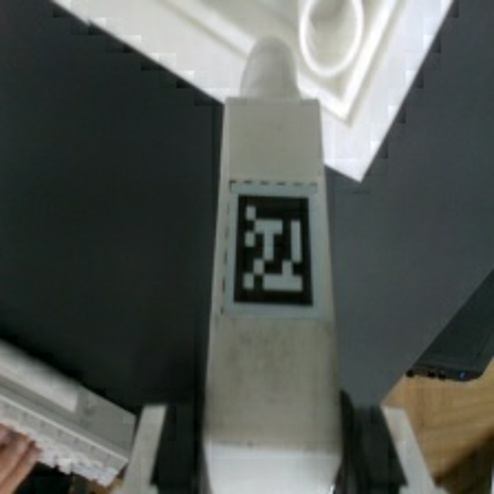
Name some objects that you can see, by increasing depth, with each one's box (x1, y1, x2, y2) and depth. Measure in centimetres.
1. white plastic tray: [53, 0, 452, 181], 18.7 cm
2. white keyboard: [0, 342, 135, 485], 38.5 cm
3. black electronic device: [408, 271, 494, 382], 76.2 cm

